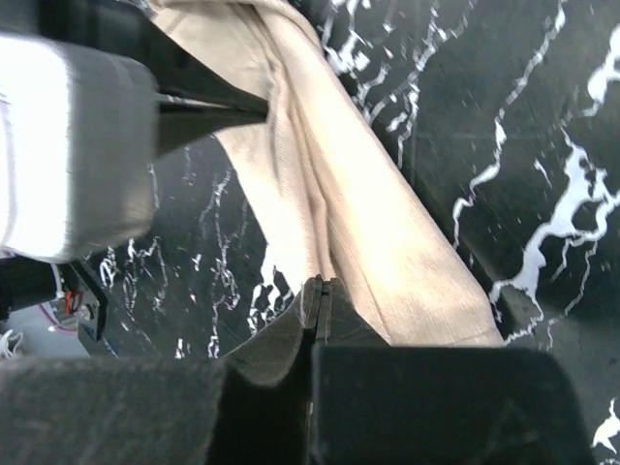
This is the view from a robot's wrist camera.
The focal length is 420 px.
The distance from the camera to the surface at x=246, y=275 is 29.9 centimetres.
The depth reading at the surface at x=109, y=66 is 8.3 centimetres.
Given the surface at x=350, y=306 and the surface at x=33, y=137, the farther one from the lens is the surface at x=350, y=306.
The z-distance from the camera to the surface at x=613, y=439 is 16.0 centimetres.
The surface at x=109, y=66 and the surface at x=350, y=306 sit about 7.6 centimetres from each other.
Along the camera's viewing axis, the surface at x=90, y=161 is 8.2 centimetres out.
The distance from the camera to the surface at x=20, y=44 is 7.2 centimetres.
